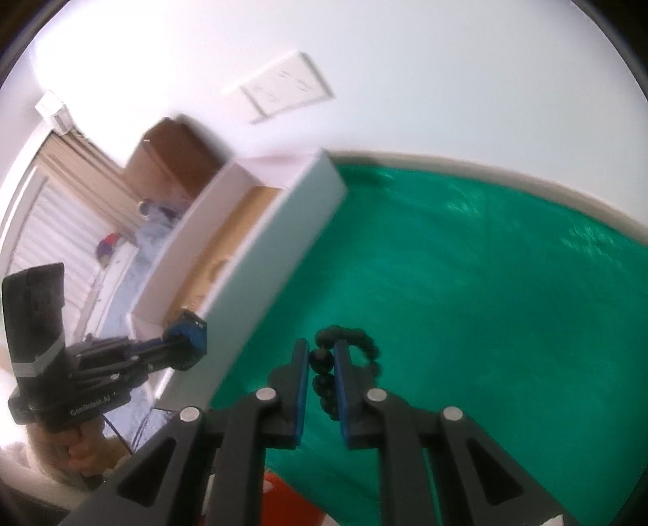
(1) How far is point (116, 206) to point (324, 85), in centimeters? Answer in a sentence.
Solution: I get 307.8 cm.
(2) How far is it from point (250, 333) over to point (490, 281), in centimeters? Tell me briefly.
Solution: 35.3 cm or so.
(3) Depth reading at point (250, 333), in centimeters? Tell me briefly.
Solution: 38.2 cm from the camera.
(4) What's the camera depth reading for point (276, 149), in centimeters? Tell me briefly.
Solution: Looks like 51.3 cm.
(5) Compared with point (116, 206), is point (490, 281) closer to the camera? Return a boolean.
Solution: true
(6) For my depth test, please say which of point (340, 158) and point (367, 472) is the farther object. Answer in a sentence.
Solution: Point (340, 158) is farther.
